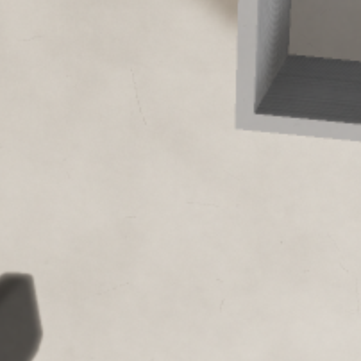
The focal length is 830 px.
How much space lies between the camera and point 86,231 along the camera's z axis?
414mm

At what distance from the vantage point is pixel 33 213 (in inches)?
16.43

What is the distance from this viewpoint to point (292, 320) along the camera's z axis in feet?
1.332

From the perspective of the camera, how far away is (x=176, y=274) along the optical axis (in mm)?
412

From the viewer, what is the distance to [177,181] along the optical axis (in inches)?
15.35

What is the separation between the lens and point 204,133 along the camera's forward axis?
1.233 feet

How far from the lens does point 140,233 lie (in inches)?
16.02

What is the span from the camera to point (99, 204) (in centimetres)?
40.6
